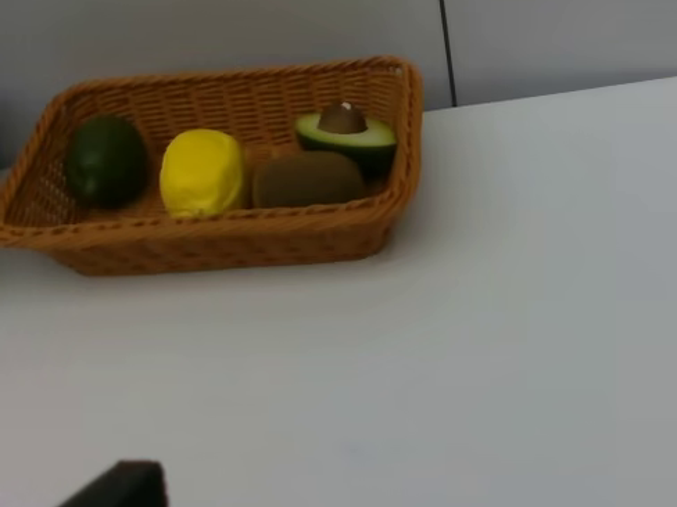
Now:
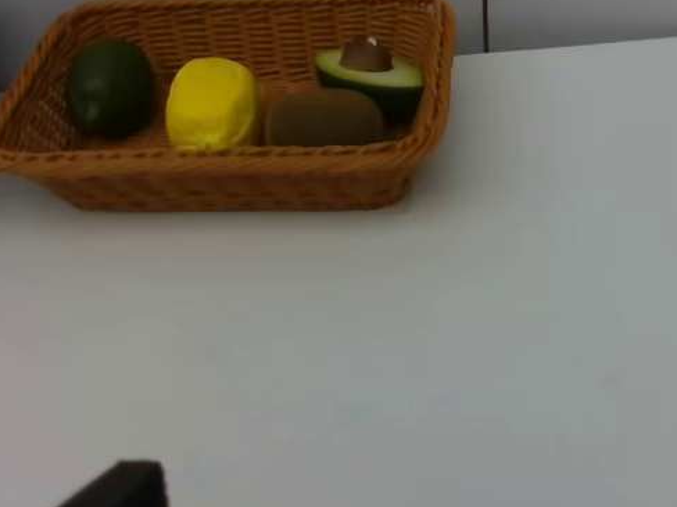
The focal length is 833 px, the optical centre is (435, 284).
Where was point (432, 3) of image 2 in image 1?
[399, 67]
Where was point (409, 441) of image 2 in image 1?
[402, 472]
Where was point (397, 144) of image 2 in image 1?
[375, 200]
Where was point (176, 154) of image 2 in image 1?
[173, 221]
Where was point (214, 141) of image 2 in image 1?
[206, 207]
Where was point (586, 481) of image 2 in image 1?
[565, 498]
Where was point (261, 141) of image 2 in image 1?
[250, 204]
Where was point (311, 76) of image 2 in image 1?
[292, 140]
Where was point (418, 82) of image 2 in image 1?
[391, 140]
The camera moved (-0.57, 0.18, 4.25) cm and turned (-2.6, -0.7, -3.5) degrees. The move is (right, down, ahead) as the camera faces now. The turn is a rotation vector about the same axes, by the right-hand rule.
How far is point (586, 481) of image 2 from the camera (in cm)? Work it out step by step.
In image 1: (565, 498)
Lens distortion: small
Corrected for the turn = (565, 498) rotated by (2.6, 0.7, 3.5) degrees = (562, 466)
Shift in x = 562 - 586 = -24 px
Pixels from centre = 562 - 435 = 127 px
Depth = (focal length * move right - pixels from centre * move ahead) / shift = (833 * (-0.57) - 127 * 4.25) / (-24) = (-474.81 - 539.75) / (-24) = -1014.56 / (-24) = 42.3 cm
